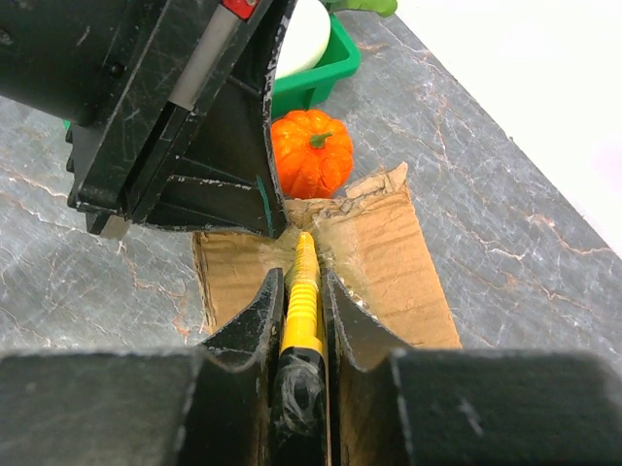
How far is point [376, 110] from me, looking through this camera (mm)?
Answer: 403 mm.
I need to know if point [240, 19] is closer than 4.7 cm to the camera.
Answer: No.
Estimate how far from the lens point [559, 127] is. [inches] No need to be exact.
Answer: 16 in.
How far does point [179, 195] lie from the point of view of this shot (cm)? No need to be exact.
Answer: 15 cm.
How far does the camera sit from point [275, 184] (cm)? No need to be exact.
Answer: 17 cm.
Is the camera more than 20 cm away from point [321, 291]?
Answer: No.
